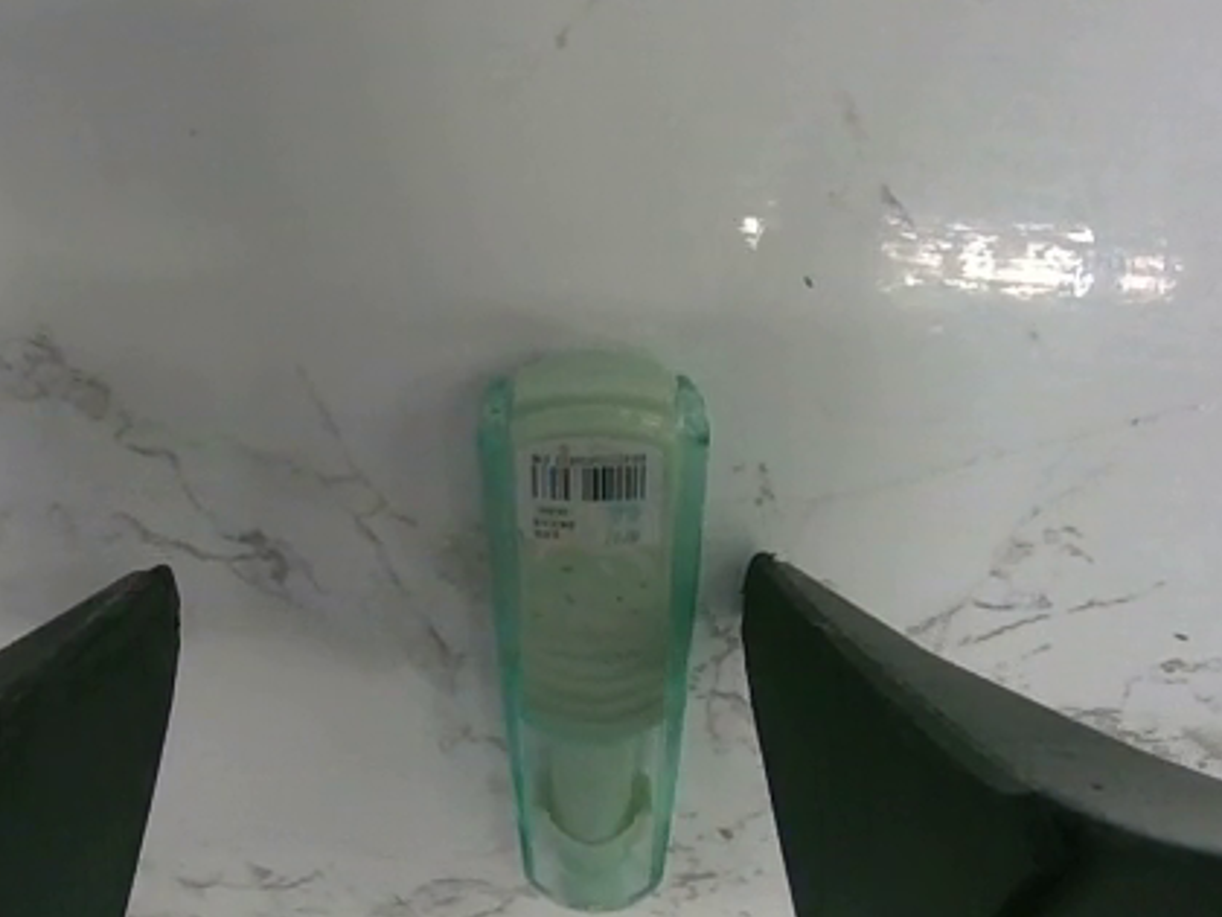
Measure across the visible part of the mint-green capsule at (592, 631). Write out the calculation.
Real size ≈ 2.5 cm
Endpoints: (496, 631), (691, 631)
Size in pixels = 691 - 496 = 195 px
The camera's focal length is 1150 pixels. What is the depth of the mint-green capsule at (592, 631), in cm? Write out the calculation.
Depth = focal length · real size / size in pixels = 1150 · 2.5 / 195 = 14.7 cm
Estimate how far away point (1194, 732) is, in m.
0.155
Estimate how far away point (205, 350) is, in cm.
14.4
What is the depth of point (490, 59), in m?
0.125
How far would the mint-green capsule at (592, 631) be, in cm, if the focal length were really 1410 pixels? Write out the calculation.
Depth = focal length · real size / size in pixels = 1410 · 2.5 / 195 = 18.1 cm
